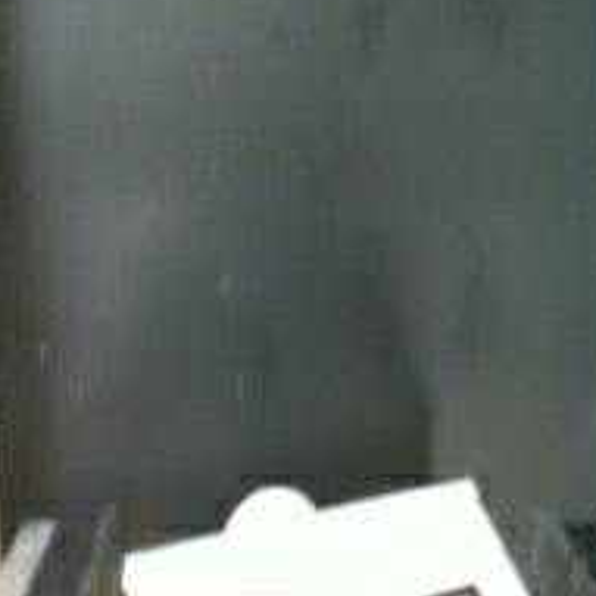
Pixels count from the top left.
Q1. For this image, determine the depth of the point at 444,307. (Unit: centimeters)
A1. Roughly 14 cm

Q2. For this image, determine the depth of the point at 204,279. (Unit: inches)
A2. Roughly 5 in

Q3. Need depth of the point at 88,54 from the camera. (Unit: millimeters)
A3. Roughly 112 mm

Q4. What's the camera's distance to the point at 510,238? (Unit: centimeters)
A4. Roughly 14 cm

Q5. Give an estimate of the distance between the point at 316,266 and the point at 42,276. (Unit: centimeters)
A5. Roughly 7 cm

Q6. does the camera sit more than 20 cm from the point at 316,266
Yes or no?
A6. No

